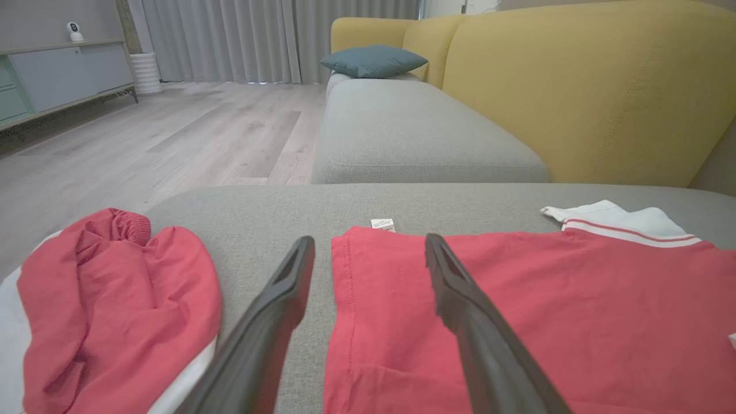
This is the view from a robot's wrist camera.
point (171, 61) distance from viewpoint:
317.9 centimetres
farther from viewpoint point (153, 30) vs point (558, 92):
point (153, 30)
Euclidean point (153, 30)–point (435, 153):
398.0 centimetres
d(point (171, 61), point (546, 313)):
428.5 centimetres
